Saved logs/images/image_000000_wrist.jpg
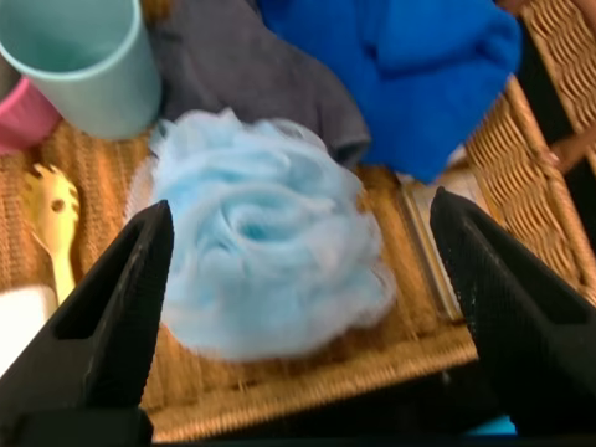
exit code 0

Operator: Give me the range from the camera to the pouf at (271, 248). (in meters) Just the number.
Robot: 0.178
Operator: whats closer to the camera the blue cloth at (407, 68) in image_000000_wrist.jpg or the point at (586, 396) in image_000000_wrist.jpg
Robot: point at (586, 396) in image_000000_wrist.jpg
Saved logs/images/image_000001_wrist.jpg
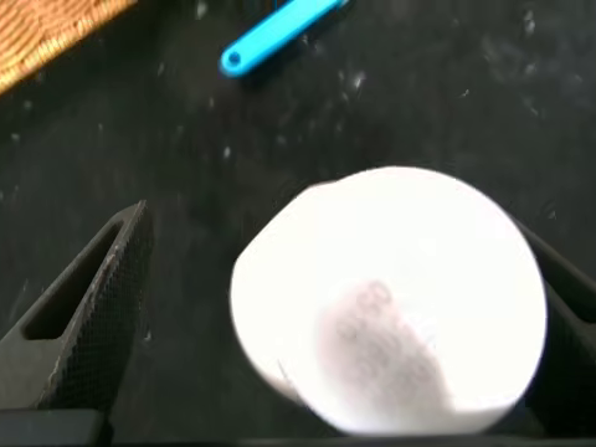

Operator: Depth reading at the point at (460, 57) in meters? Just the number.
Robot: 0.220
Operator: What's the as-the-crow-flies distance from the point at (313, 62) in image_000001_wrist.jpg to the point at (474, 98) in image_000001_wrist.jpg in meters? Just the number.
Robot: 0.088
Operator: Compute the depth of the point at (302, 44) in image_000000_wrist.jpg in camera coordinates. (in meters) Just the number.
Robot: 0.287
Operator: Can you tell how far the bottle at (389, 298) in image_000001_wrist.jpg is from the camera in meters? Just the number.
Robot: 0.066
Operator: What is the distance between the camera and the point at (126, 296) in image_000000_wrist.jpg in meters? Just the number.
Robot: 0.080
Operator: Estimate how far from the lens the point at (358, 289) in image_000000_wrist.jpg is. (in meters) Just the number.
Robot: 0.204
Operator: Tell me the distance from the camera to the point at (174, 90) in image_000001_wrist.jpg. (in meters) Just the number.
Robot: 0.201
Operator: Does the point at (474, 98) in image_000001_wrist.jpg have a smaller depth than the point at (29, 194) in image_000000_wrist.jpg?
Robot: yes
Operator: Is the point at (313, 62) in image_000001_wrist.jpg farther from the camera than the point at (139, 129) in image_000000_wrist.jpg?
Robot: no
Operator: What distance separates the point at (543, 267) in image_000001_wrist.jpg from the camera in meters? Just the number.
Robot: 0.091
